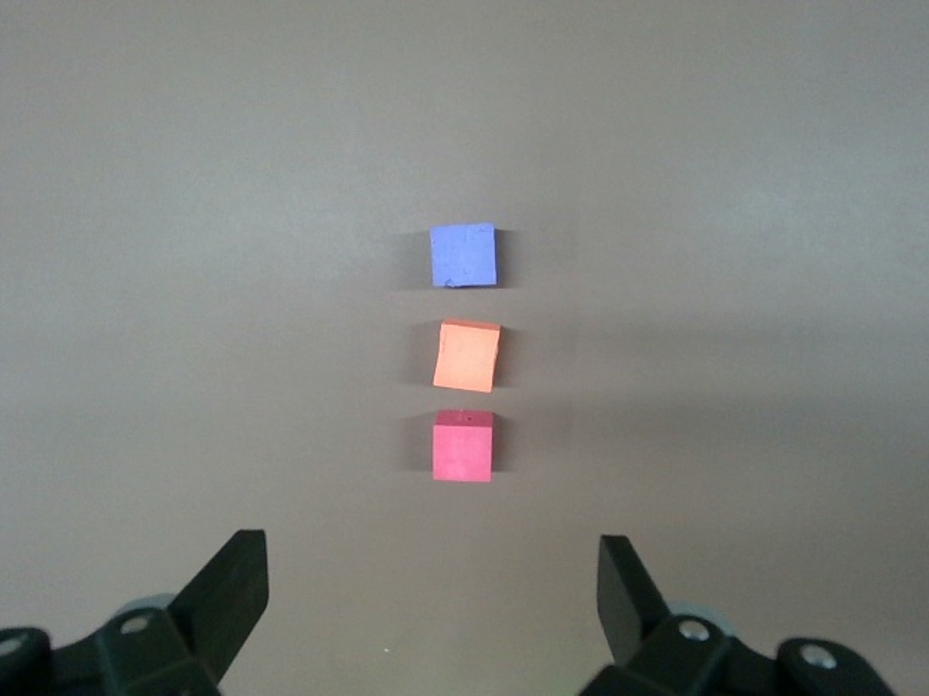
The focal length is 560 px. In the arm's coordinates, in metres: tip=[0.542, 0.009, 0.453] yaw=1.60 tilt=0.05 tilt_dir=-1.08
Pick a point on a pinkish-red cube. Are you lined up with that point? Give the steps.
Pinkish-red cube: pixel (465, 445)
Where the gripper would land: (478, 371)
Offset right in the picture: about -0.015 m
Offset up in the picture: about -0.077 m
Picture right, in the arm's axes = (cos(yaw), sin(yaw)) = (cos(1.60), sin(1.60)) = (-0.029, 1.000)
Picture up, in the arm's axes = (-sin(yaw), cos(yaw)) = (-1.000, -0.029)
Move = offset right * picture right + offset up * picture up = -0.015 * (-0.029, 1.000) + (-0.077) * (-1.000, -0.029) = (0.077, -0.013) m
Target = tip + move = (0.542, 0.009) + (0.077, -0.013) = (0.619, -0.004) m
Length of the move = sqrt(0.077^2 + (-0.013)^2) = 0.078 m
Lined up (within 0.02 m)? 0.078 >= 0.02, so no
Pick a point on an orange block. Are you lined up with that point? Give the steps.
Orange block: pixel (469, 357)
Where the gripper would land: (478, 371)
Offset right in the picture: about -0.009 m
Offset up in the picture: about 0.014 m
Picture right, in the arm's axes = (cos(yaw), sin(yaw)) = (cos(1.60), sin(1.60)) = (-0.029, 1.000)
Picture up, in the arm's axes = (-sin(yaw), cos(yaw)) = (-1.000, -0.029)
Move = offset right * picture right + offset up * picture up = -0.009 * (-0.029, 1.000) + 0.014 * (-1.000, -0.029) = (-0.014, -0.009) m
Target = tip + move = (0.542, 0.009) + (-0.014, -0.009) = (0.528, 0.000) m
Length of the move = sqrt((-0.014)^2 + (-0.009)^2) = 0.017 m
Lined up (within 0.02 m)? 0.017 < 0.02, so yes
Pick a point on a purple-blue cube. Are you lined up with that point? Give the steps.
Purple-blue cube: pixel (465, 257)
Where the gripper would land: (478, 371)
Offset right in the picture: about -0.012 m
Offset up in the picture: about 0.112 m
Picture right, in the arm's axes = (cos(yaw), sin(yaw)) = (cos(1.60), sin(1.60)) = (-0.029, 1.000)
Picture up, in the arm's axes = (-sin(yaw), cos(yaw)) = (-1.000, -0.029)
Move = offset right * picture right + offset up * picture up = -0.012 * (-0.029, 1.000) + 0.112 * (-1.000, -0.029) = (-0.112, -0.015) m
Target = tip + move = (0.542, 0.009) + (-0.112, -0.015) = (0.430, -0.006) m
Length of the move = sqrt((-0.112)^2 + (-0.015)^2) = 0.113 m
Lined up (within 0.02 m)? 0.113 >= 0.02, so no
